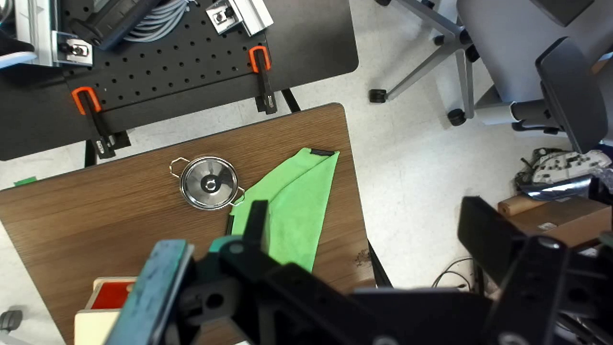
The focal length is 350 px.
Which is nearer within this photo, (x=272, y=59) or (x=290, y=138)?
(x=272, y=59)

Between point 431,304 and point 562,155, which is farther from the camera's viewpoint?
point 562,155

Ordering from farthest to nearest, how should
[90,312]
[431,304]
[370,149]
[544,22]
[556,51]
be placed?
1. [370,149]
2. [544,22]
3. [556,51]
4. [90,312]
5. [431,304]

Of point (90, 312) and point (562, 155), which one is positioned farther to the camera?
point (562, 155)

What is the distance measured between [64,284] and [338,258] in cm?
52.1

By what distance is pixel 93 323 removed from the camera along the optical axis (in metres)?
0.565

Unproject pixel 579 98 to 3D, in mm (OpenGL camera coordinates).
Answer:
(517, 142, -666)

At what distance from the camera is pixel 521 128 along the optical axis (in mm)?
955

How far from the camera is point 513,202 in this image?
1.606 meters

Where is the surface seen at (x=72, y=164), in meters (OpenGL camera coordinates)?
(-0.811, 0.033, -1.216)

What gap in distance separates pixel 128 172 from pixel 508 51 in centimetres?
88.0

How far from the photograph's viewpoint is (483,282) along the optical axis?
1707 millimetres

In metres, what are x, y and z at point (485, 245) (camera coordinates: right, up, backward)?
(0.071, -0.028, -0.139)

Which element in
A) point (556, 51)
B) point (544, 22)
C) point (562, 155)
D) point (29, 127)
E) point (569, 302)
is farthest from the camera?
point (562, 155)

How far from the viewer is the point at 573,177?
156.8 centimetres

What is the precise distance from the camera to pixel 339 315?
3.04 inches

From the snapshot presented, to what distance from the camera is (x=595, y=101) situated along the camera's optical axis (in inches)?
26.73

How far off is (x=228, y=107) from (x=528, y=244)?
1.216 metres

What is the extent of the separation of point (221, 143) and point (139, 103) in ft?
0.493

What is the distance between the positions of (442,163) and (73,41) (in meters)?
1.388

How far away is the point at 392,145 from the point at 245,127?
3.060 ft

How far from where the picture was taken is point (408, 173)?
1.502 meters

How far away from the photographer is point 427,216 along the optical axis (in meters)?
1.576
